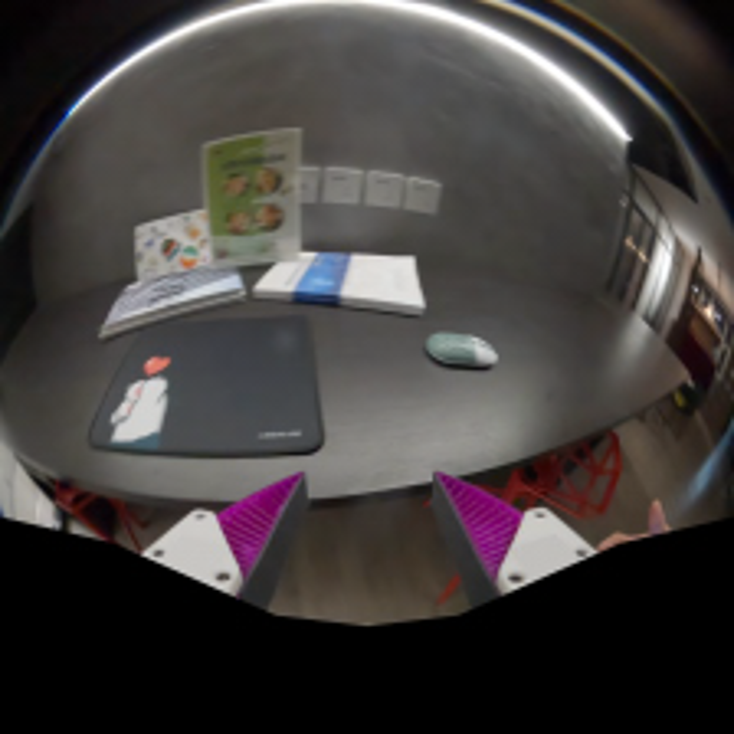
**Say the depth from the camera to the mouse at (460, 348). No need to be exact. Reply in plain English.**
Looking through the camera, the mouse at (460, 348) is about 0.39 m away.

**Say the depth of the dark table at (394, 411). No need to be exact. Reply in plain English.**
Looking through the camera, the dark table at (394, 411) is about 0.31 m away.

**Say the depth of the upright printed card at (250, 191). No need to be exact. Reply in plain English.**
Looking through the camera, the upright printed card at (250, 191) is about 0.48 m away.

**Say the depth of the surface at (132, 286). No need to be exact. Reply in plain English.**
Looking through the camera, the surface at (132, 286) is about 0.47 m away.

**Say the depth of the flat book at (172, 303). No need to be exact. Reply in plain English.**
Looking through the camera, the flat book at (172, 303) is about 0.40 m away.

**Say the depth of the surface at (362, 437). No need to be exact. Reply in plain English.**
Looking through the camera, the surface at (362, 437) is about 0.28 m away.

